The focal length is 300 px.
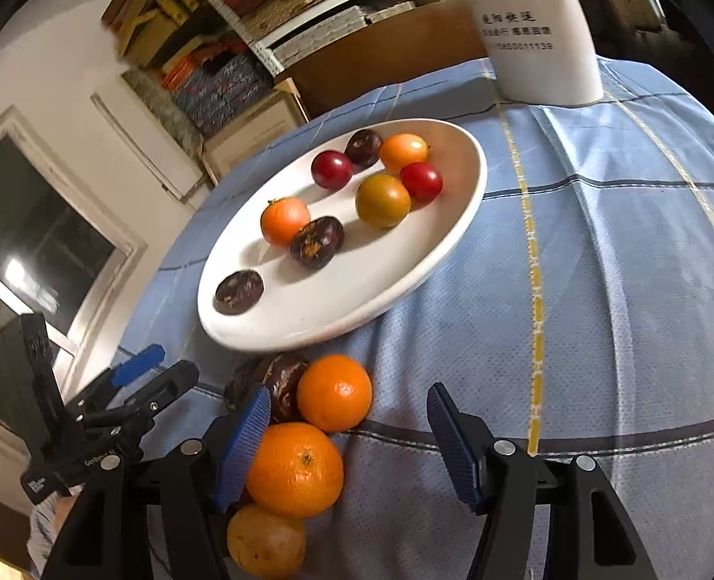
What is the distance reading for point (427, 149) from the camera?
227 millimetres

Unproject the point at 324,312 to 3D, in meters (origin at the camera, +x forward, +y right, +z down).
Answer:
(0.188, -0.020, 0.014)

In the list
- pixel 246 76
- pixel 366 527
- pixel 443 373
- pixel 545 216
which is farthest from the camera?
pixel 246 76

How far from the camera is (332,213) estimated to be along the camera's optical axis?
10.34 inches

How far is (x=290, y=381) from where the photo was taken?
0.138m

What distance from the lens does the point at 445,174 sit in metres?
0.209

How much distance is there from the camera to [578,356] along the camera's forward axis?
0.347ft

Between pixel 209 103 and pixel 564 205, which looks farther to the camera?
pixel 209 103

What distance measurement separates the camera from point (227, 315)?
21.8cm

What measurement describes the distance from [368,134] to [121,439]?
0.315 meters

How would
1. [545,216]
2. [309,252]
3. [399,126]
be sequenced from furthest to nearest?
1. [399,126]
2. [309,252]
3. [545,216]

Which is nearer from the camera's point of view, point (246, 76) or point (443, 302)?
point (443, 302)

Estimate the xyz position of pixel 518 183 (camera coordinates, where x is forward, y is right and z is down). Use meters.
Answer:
(0.186, 0.117, -0.079)

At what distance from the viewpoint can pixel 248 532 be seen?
9.5cm

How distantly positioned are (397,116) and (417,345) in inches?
13.92

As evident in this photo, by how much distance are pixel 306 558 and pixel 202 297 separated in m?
0.210

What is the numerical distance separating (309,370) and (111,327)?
1303mm

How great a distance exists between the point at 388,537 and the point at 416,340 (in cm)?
10.0

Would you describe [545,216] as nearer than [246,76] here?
Yes

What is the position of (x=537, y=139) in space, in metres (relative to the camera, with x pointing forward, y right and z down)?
(0.202, 0.157, -0.134)

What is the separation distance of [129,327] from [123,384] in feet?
0.977

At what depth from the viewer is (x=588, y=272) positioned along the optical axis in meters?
0.124

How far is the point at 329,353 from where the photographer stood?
17.8cm
